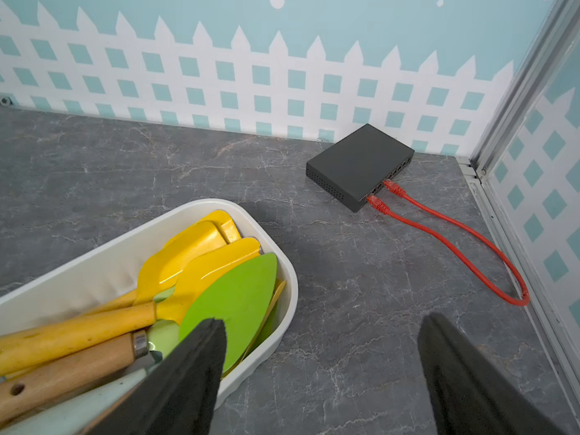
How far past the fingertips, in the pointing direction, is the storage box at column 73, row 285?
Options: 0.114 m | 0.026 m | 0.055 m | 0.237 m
0.114 m

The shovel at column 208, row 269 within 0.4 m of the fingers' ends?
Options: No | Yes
Yes

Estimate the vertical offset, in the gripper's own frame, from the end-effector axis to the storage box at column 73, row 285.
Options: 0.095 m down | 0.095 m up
0.095 m down

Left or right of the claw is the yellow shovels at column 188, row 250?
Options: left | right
left

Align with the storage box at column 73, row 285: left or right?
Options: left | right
left

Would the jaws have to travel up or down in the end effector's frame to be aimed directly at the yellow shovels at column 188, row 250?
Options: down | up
down

